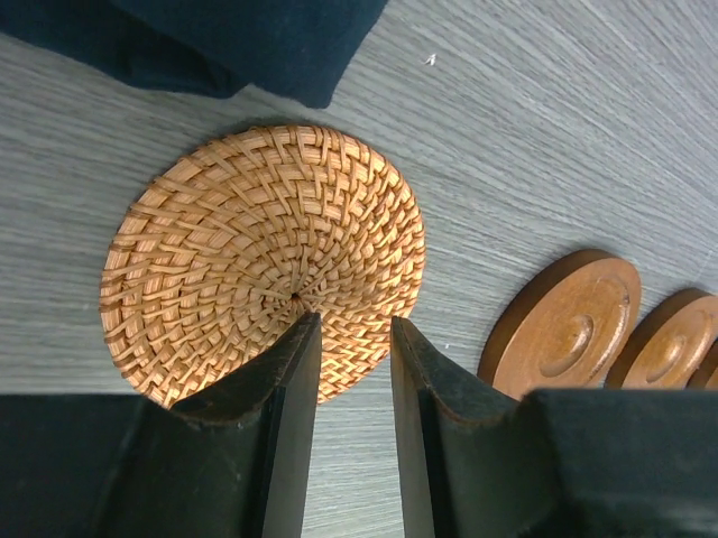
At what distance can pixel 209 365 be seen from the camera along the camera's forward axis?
0.14 metres

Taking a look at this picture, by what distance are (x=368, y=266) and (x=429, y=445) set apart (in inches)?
3.42

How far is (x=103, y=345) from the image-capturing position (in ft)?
0.41

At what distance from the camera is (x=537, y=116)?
164 mm

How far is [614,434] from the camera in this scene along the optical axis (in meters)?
0.03

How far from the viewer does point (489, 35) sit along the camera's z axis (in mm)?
140

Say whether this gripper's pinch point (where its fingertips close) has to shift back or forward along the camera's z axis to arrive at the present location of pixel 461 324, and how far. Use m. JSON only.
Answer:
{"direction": "forward", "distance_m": 0.049}

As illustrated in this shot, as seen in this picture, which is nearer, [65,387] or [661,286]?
[65,387]

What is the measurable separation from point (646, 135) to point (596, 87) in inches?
1.90

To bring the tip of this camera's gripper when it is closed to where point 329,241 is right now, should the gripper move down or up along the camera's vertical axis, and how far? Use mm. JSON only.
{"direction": "up", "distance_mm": 26}

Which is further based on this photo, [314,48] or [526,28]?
[526,28]

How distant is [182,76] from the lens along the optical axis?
88mm

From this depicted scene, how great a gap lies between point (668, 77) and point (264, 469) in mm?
224

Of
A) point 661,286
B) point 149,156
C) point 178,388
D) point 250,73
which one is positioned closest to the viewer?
point 250,73

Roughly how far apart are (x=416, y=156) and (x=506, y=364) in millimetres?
118

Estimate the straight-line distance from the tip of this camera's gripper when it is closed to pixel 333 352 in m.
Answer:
0.02

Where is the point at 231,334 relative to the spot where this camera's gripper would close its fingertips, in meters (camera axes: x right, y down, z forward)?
(-0.038, 0.003, -0.011)

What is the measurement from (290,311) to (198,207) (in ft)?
0.15

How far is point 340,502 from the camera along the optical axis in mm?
216

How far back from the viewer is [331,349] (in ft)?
0.53

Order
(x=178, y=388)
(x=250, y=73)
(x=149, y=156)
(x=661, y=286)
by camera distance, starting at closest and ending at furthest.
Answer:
1. (x=250, y=73)
2. (x=149, y=156)
3. (x=178, y=388)
4. (x=661, y=286)

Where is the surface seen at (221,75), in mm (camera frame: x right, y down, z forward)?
(-27, -38, 84)

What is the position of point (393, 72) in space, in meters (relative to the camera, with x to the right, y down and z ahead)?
(0.010, -0.059, 0.130)

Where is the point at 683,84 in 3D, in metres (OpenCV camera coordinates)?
(0.146, -0.084, 0.196)

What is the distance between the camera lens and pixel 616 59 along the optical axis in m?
0.17

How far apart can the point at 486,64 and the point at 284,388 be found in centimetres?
12.3
